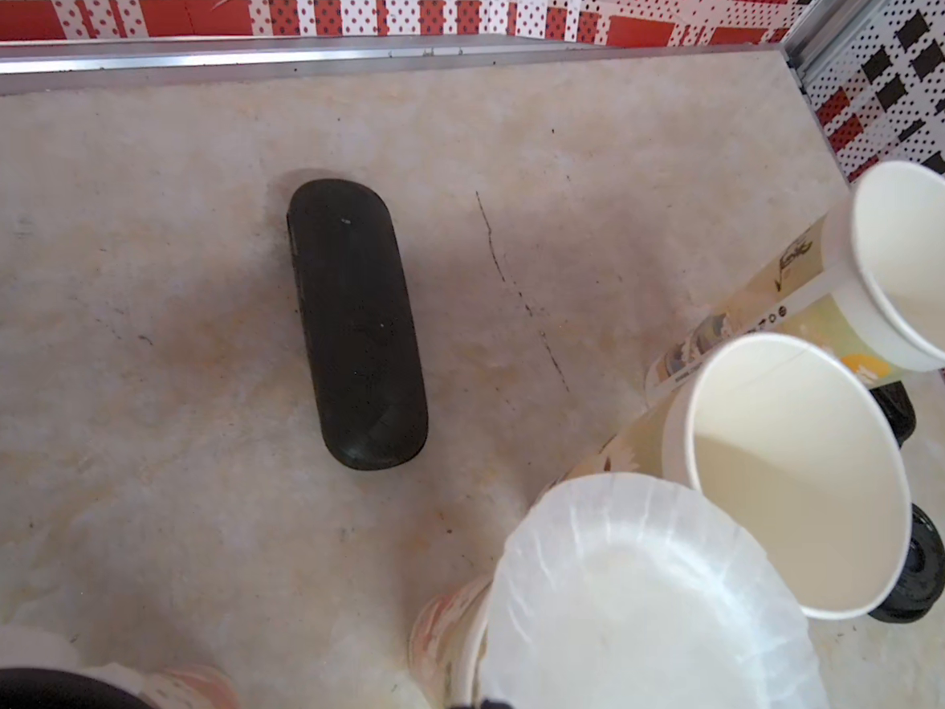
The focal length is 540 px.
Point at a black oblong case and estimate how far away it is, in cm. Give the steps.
Location: (352, 290)
Edge pixels: (332, 179), (383, 468)
Size in the image = √((383 - 332)² + (468 - 179)²) = 293 px
True size ≈ 15.9 cm
Depth = focal length · true size / size in the image = 540 · 15.9 / 293 = 29.3 cm
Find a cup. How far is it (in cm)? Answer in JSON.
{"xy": [925, 257], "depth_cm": 24.9}
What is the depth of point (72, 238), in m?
0.295
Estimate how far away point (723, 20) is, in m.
0.508
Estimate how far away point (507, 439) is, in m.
0.336
